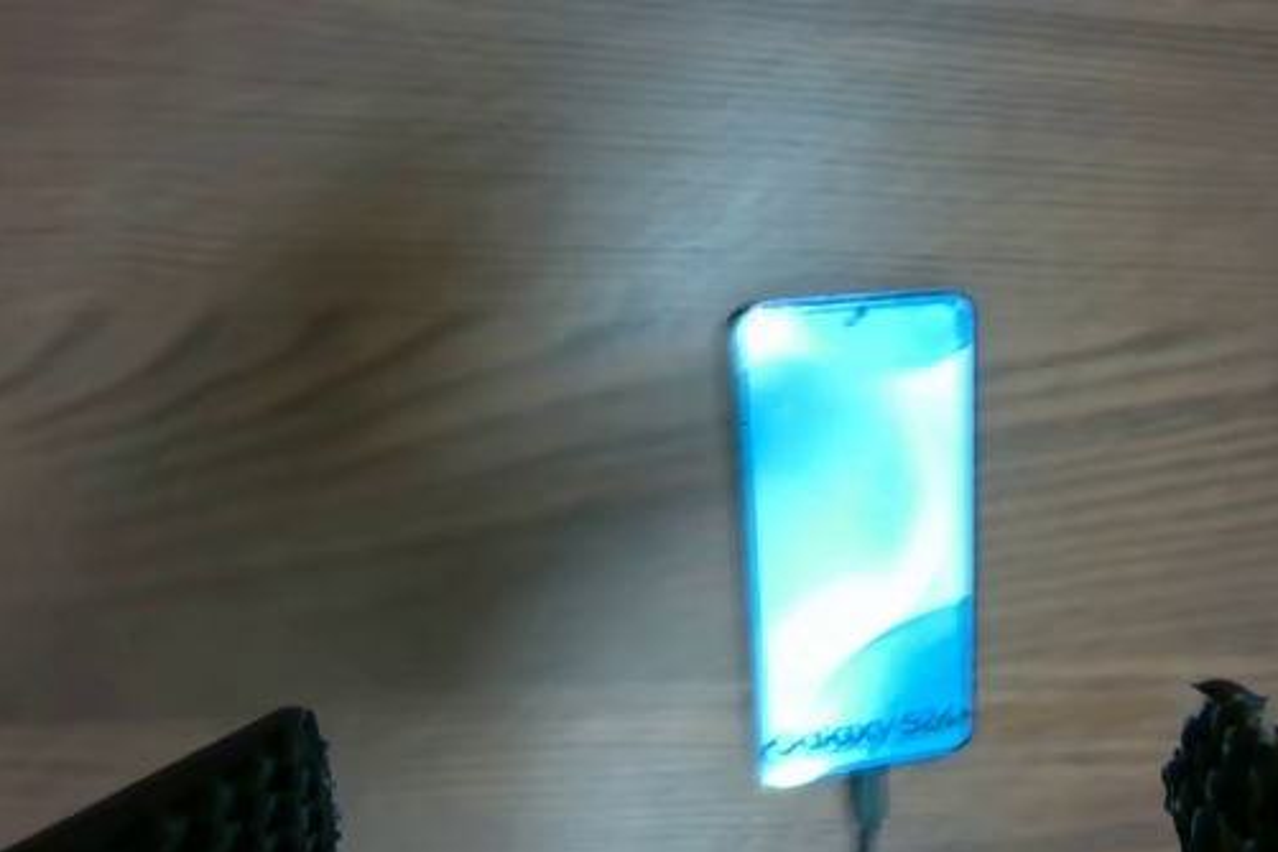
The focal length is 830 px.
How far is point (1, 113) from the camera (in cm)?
20.7
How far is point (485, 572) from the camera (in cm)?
25.4
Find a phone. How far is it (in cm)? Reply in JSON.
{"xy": [855, 360], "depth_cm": 25.1}
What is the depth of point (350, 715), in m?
0.26
